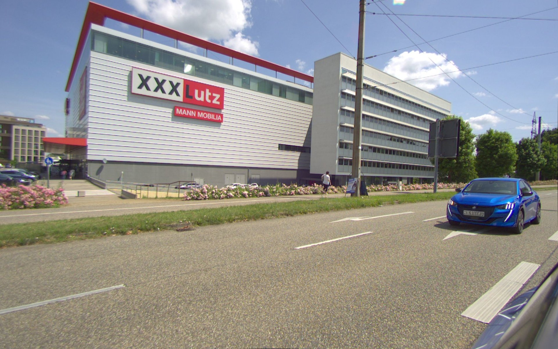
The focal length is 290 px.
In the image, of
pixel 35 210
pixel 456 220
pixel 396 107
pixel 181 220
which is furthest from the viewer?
pixel 396 107

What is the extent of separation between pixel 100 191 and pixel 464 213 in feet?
106

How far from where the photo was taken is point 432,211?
11845mm

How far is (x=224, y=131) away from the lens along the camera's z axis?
6235cm

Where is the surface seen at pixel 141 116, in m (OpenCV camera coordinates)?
(-24.02, -9.46, 51.82)

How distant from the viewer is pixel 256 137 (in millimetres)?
67625

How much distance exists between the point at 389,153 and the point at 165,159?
2080 inches

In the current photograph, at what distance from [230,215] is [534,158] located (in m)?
55.8

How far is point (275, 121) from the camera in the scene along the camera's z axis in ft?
233

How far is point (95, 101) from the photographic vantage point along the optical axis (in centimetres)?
4739

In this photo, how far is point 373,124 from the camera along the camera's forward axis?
6791cm

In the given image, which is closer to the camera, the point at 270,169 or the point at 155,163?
the point at 155,163

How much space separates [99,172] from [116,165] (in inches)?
107

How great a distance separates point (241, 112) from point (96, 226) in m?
59.7

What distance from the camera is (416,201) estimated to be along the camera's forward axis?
16136 millimetres

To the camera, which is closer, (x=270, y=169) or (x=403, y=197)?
(x=403, y=197)

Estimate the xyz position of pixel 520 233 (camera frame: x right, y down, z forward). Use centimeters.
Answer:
(642, 156, 756)

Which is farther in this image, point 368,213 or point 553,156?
point 553,156

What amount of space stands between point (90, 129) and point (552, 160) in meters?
81.2

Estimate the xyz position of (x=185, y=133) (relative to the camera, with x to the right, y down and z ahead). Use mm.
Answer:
(-17684, -7053, 57010)

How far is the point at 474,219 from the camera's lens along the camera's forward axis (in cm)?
787

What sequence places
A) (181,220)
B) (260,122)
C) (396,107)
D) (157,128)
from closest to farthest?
(181,220)
(157,128)
(260,122)
(396,107)

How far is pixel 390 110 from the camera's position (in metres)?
72.3
